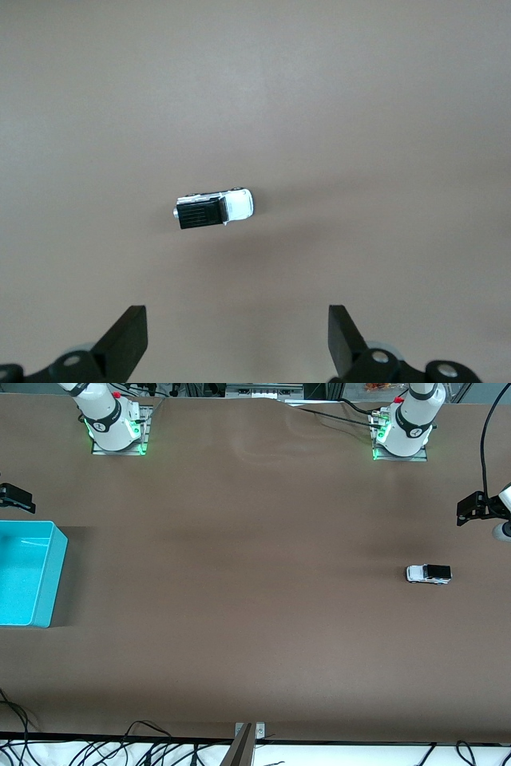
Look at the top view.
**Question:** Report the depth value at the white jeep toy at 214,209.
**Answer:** Depth: 50.2 centimetres.

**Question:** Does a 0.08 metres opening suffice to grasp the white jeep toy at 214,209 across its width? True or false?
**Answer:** True

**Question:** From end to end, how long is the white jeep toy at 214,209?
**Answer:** close to 13.3 centimetres

